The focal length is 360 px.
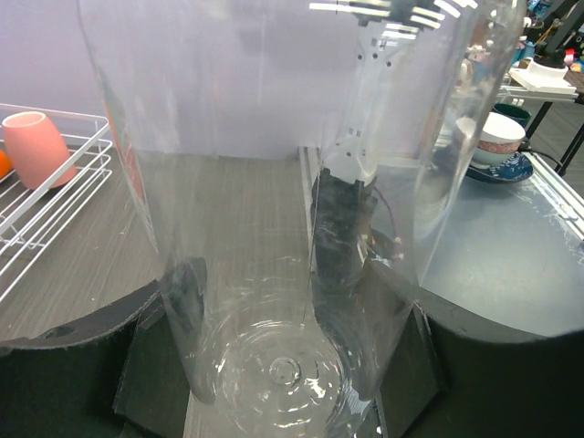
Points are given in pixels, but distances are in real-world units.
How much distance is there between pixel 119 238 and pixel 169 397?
50.1cm

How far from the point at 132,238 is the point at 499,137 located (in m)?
0.709

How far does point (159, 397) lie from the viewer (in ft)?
0.303

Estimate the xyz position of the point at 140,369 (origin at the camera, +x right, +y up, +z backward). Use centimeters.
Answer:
(-3.4, -3.4, -8.1)

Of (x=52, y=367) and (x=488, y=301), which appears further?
(x=488, y=301)

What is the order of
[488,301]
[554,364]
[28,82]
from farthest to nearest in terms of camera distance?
1. [28,82]
2. [488,301]
3. [554,364]

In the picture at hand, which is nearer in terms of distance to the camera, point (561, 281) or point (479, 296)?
point (479, 296)

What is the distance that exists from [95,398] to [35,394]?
0.012m

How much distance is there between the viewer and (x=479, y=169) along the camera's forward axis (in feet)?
2.496

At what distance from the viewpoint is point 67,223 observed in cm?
55.4

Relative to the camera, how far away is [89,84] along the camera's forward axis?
2.261 feet

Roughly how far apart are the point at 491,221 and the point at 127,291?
633mm

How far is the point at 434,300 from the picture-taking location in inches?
3.84

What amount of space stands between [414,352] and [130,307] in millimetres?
73

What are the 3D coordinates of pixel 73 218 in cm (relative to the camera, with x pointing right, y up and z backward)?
(-34.9, 0.4, -56.5)

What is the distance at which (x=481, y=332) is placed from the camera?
72 mm

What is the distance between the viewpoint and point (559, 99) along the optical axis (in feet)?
3.567

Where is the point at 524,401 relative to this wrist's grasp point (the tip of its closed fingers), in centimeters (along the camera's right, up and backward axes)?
(3.8, -0.9, 9.7)

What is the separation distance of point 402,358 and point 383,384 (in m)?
0.024

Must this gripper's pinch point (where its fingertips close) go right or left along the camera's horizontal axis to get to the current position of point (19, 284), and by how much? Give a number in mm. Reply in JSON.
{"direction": "left", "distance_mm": 355}

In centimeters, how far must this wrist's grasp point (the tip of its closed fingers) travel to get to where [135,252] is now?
44.2

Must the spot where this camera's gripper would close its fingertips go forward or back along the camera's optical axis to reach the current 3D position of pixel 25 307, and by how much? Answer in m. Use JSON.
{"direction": "forward", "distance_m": 0.290}

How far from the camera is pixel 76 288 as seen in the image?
0.468 m

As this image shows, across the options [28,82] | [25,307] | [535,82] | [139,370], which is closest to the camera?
[139,370]

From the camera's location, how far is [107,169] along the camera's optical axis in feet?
2.219

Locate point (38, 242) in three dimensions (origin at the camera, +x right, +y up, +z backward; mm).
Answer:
(-372, -31, -518)

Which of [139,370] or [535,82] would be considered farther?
[535,82]
